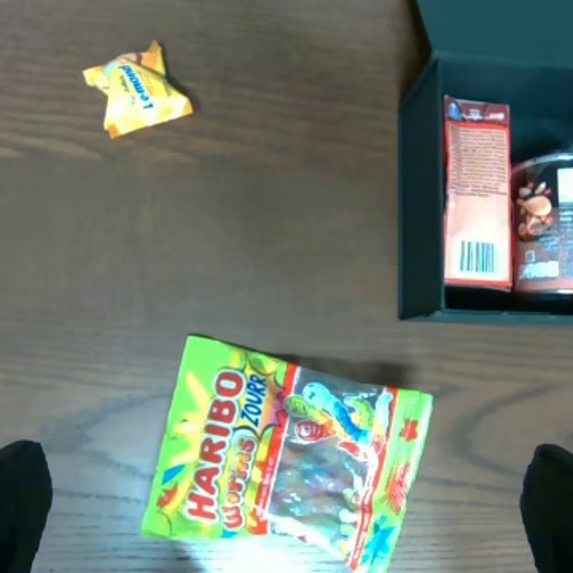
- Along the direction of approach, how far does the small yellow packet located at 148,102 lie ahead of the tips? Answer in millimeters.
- About 330mm, forward only.
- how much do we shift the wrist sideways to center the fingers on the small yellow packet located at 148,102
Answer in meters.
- Something like 0.099m left.
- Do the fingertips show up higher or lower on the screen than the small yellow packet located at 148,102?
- In the picture, the fingertips appear lower than the small yellow packet located at 148,102.
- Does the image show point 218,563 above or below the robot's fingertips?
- Point 218,563 appears below the robot's fingertips in the image.
